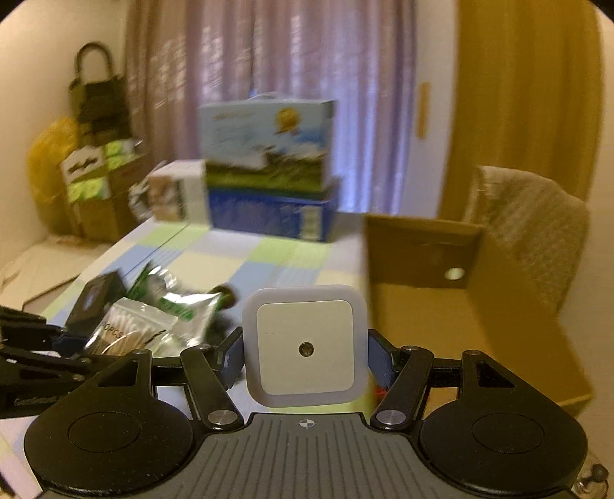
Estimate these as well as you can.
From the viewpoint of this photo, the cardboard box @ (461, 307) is 429 millimeters away.
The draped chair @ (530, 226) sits 582 millimeters from the camera.
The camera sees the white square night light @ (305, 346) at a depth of 129 millimeters.
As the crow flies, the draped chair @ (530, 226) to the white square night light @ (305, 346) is 755 millimeters.
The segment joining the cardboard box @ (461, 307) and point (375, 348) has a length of 387 millimeters.
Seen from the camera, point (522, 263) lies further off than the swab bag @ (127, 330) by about 440 millimeters.
